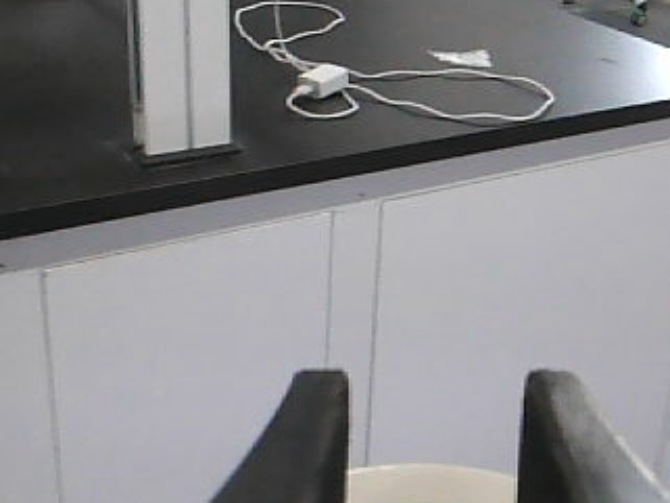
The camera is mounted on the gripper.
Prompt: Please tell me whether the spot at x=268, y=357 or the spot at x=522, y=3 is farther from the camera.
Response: Looks like the spot at x=522, y=3.

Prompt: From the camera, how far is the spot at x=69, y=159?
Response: 969 millimeters or so.

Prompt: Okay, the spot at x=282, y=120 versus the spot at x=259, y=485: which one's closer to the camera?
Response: The spot at x=259, y=485, I think.

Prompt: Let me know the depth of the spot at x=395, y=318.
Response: Roughly 1120 millimeters from the viewpoint.

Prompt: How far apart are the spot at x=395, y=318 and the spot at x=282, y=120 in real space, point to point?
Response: ~247 millimeters

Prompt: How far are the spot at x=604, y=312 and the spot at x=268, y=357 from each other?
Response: roughly 470 millimeters

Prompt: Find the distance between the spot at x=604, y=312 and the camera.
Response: It's 1288 millimeters away.

